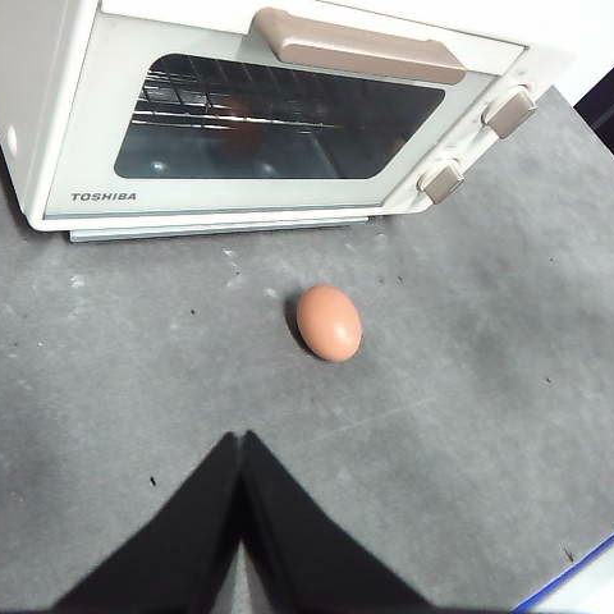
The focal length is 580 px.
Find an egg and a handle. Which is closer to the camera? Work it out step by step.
Egg: at (329, 325), depth ≈ 41.7 cm
Handle: at (303, 41), depth ≈ 26.7 cm
Comparison: 26.7 < 41.7
Answer: handle
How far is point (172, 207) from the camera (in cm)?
39.0
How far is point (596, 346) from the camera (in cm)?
60.5
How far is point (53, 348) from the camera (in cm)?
34.5
